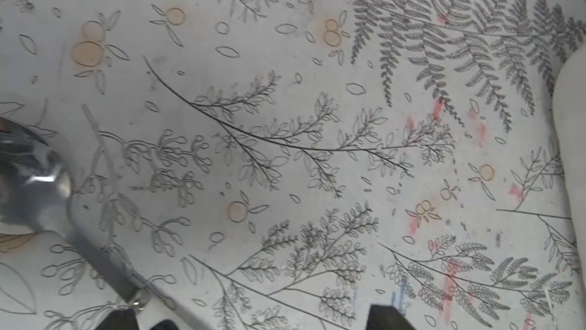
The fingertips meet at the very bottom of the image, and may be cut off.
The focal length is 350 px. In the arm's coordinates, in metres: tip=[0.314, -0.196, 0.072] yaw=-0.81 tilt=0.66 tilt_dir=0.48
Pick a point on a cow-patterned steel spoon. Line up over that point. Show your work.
Cow-patterned steel spoon: pixel (23, 187)
Going straight down, the gripper lands at: (217, 269)
Error right in the picture ≈ -0.075 m
Error up in the picture ≈ 0.034 m
Picture right, in the arm's axes = (cos(yaw), sin(yaw)) = (cos(-0.81), sin(-0.81)) = (0.689, -0.724)
Picture up, in the arm's axes = (-sin(yaw), cos(yaw)) = (0.724, 0.689)
Move = error right × picture right + error up × picture up = -0.075 × (0.689, -0.724) + 0.034 × (0.724, 0.689) = (-0.027, 0.078) m
Target = tip + move = (0.314, -0.196) + (-0.027, 0.078) = (0.287, -0.118) m
Length of the move = √((-0.027)² + 0.078²) = 0.083 m
Lined up to begin with (within 0.02 m)? 0.083 ≥ 0.02, so no
